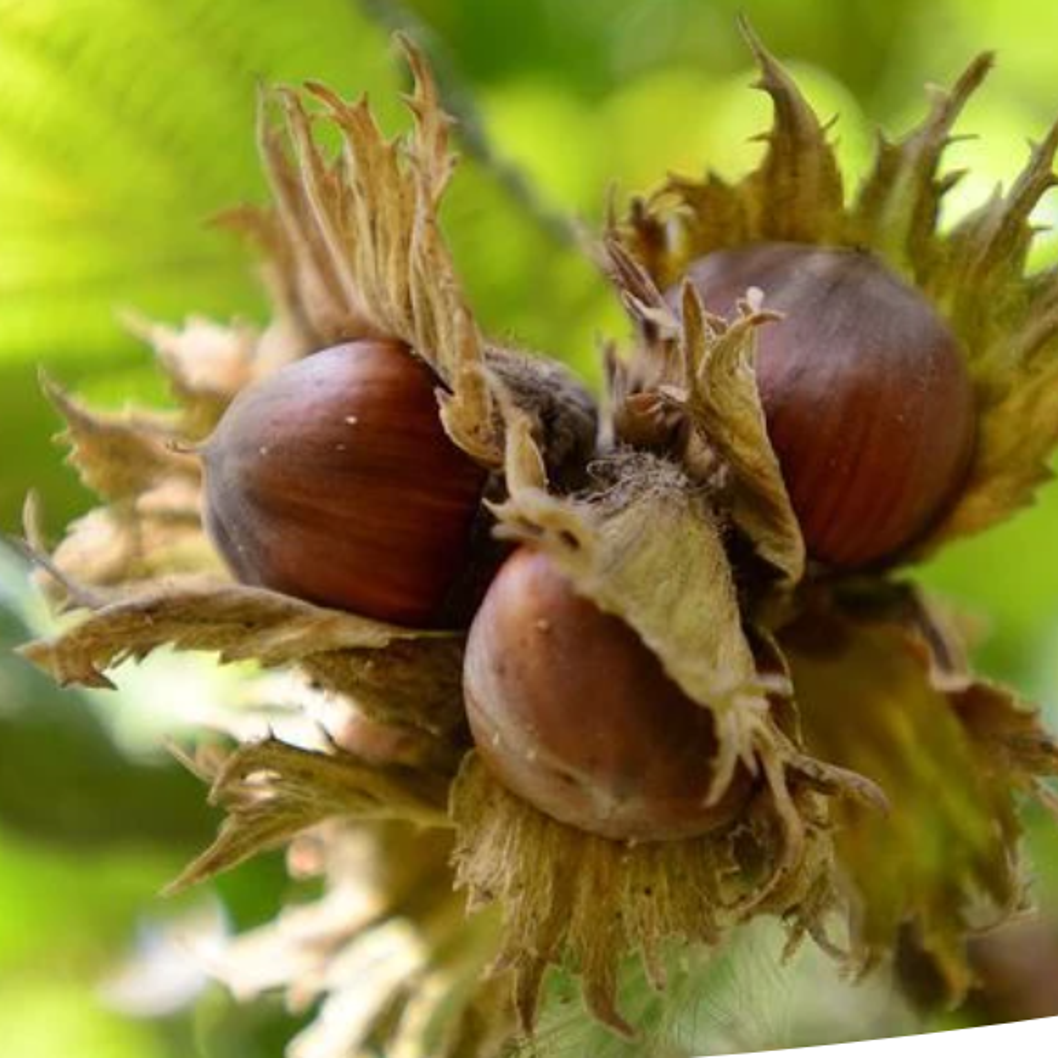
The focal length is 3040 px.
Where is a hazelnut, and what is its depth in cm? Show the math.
Position in the image: (852, 395)
Opposite edges: (787, 243), (913, 540)
Span in the image = √((913 - 787)² + (540 - 243)²) = 323 px
Real span ≈ 1.7 cm
Distance = focal length · real span / span in the image = 3040 · 1.7 / 323 = 16.0 cm
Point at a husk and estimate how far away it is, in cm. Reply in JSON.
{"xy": [950, 269], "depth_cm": 17.1}
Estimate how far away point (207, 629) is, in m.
0.159
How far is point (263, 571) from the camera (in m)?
0.162
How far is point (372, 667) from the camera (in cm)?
16.2
